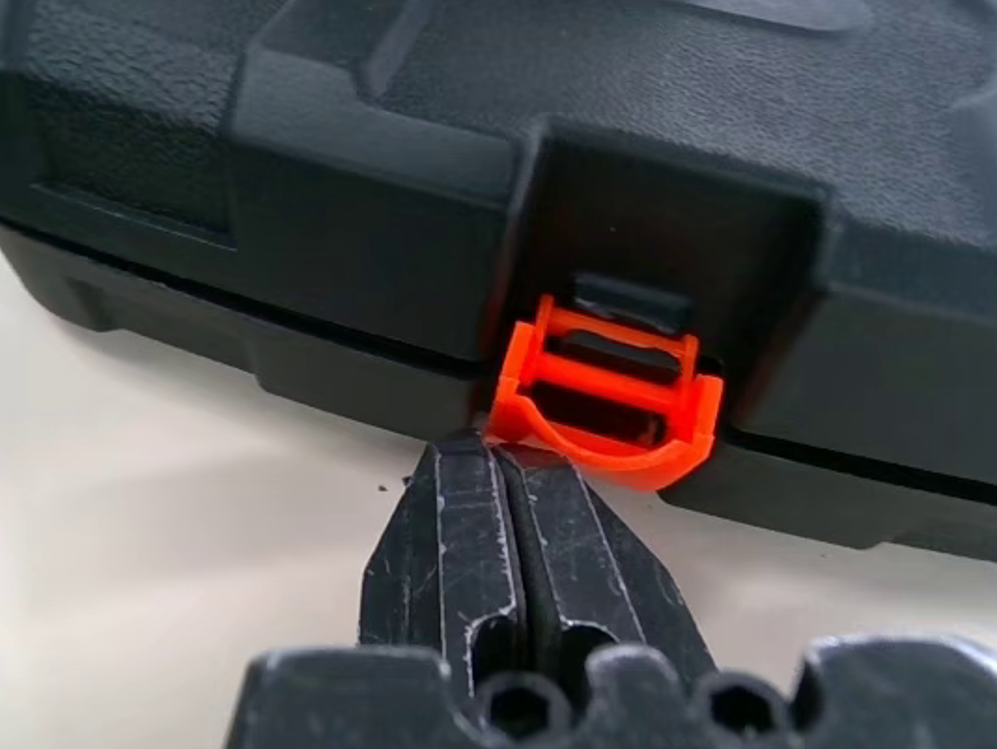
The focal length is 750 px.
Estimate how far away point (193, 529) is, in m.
0.12
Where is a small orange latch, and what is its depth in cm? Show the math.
Pixel: (652, 460)
Edges: (502, 368), (713, 425)
Apparent size = sqrt((713 - 502)**2 + (425 - 368)**2) = 219 px
Real size ~ 2.9 cm
Depth = focal length * real size / apparent size = 750 * 2.9 / 219 = 9.9 cm
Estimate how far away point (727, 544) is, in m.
0.13
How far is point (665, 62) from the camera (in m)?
0.10
